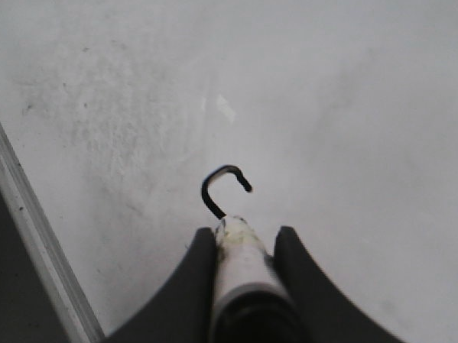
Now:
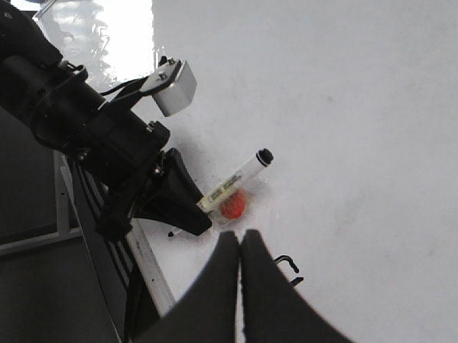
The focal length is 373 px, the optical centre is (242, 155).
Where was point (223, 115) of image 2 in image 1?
out of view
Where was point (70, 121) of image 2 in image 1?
moved
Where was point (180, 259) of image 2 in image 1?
[62, 174]
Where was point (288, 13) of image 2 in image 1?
out of view
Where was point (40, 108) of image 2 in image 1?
moved
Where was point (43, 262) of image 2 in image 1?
out of view
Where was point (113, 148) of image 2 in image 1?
moved
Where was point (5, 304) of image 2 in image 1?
out of view
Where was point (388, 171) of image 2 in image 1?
[420, 11]
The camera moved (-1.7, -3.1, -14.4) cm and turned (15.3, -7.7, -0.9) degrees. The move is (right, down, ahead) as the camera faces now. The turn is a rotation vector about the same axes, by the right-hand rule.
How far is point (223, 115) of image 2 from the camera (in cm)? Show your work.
Match in image 1: out of view, so can't triangulate
Estimated depth ≈ 43.0 cm
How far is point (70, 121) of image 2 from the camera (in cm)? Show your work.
Match in image 1: it moved, so can't triangulate
Estimated depth ≈ 27.8 cm
